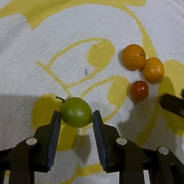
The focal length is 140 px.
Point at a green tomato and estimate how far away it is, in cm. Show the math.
Location: (75, 112)
Endpoints: (64, 101), (88, 125)
Size in the image = √((88 - 64)² + (125 - 101)²) = 34 px
True size ≈ 3.1 cm
Distance = focal length · true size / size in the image = 140 · 3.1 / 34 = 12.8 cm
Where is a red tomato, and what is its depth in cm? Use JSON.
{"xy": [139, 91], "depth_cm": 18.4}
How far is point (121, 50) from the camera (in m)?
0.221
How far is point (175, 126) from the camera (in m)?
0.195
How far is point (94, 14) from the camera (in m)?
0.234
